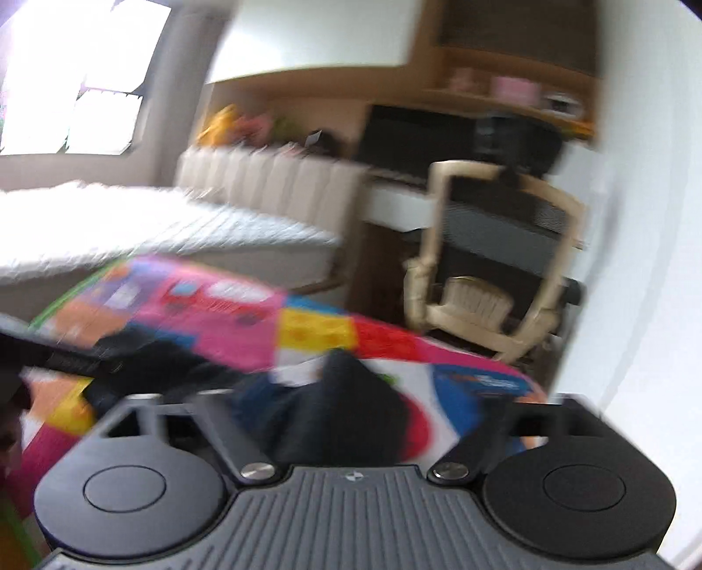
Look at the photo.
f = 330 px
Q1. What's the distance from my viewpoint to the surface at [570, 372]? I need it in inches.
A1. Looks like 27.4in.

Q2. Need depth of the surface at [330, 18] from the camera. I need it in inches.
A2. Roughly 51.3in from the viewpoint.

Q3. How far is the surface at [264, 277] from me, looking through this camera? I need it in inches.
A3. Looks like 40.8in.

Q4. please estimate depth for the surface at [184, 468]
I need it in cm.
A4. The depth is 5.2cm.

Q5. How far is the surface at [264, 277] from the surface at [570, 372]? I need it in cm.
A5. They're about 94.3cm apart.

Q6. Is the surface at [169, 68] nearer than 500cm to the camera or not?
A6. Yes.

